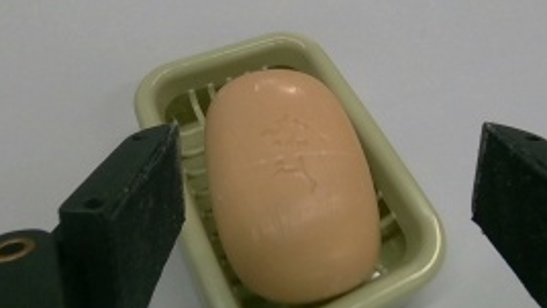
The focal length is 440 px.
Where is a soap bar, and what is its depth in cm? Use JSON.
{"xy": [292, 190], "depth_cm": 14.2}
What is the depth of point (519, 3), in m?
0.271
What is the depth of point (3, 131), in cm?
19.7
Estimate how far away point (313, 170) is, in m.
0.146
